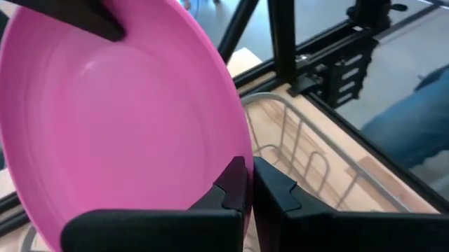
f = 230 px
Q1. If the gripper moves 6.8 cm in the direction it points, is it still short of the magenta plate located at 126,119, or not? True or false?
A1. false

Q2. How far left or right of the fingertips is the magenta plate located at 126,119? Use a full sentence.
A2. Centering the tool tip on the magenta plate located at 126,119 calls for a sideways translation of 7.8 cm to the left.

Q3. Up or down from the gripper's aim in the wrist cam: how far to the magenta plate located at 126,119? Use a full sentence.
A3. Measured in the wrist cam image, the magenta plate located at 126,119's vertical distance from the end effector's aim line is 0.9 cm up.

